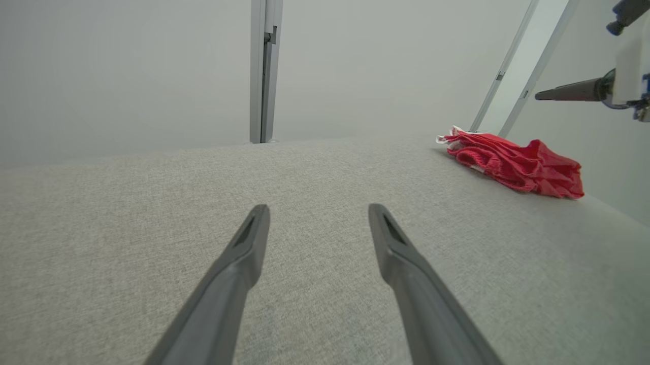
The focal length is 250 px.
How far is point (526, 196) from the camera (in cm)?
32.2
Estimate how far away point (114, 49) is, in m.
0.40
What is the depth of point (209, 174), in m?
0.25
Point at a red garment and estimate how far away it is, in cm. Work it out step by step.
Location: (526, 168)
Opposite edges: (507, 186), (514, 144)
Span in the image = sqrt((514 - 507)^2 + (186 - 144)^2) = 43 px
Actual span: about 5.7 cm
Distance from the camera = focal length * actual span / span in the image = 250 * 5.7 / 43 = 33.1 cm
